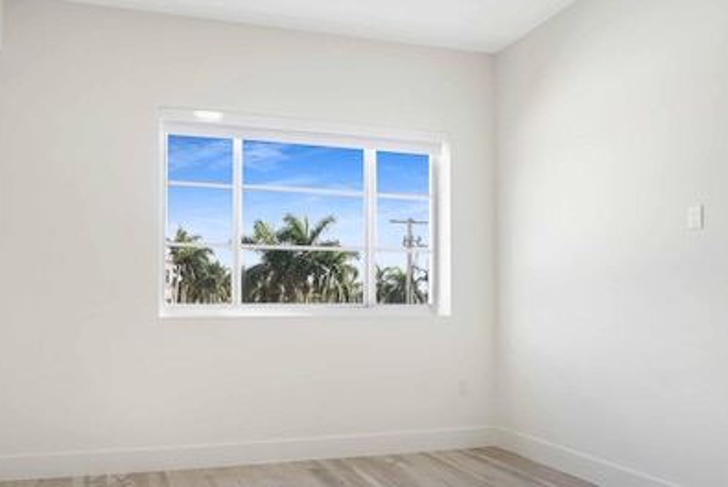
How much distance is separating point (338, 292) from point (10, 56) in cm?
242

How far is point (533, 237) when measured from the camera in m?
4.02

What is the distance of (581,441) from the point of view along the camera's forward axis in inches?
139

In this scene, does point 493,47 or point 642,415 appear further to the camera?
point 493,47

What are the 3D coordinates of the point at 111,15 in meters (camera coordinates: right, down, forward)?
(-1.48, -1.33, 3.43)

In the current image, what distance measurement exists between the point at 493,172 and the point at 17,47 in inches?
123

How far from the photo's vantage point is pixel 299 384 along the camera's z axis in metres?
3.69

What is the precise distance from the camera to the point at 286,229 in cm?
391

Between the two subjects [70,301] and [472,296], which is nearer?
[70,301]

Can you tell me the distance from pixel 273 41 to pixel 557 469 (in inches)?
123

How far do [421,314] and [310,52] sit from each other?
74.2 inches

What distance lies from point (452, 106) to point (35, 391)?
10.6 ft

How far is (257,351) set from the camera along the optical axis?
3.60 m

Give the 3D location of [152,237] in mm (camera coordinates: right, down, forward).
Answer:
(-1252, -39, 3386)

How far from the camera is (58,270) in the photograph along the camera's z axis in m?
3.17

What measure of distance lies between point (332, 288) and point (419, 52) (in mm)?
1703

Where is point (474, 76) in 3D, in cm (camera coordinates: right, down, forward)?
(74, -115, 441)

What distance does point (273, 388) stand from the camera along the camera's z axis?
3622 millimetres

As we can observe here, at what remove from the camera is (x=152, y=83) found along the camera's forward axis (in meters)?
3.48

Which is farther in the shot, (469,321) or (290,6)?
(469,321)

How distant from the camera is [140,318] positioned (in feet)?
10.9
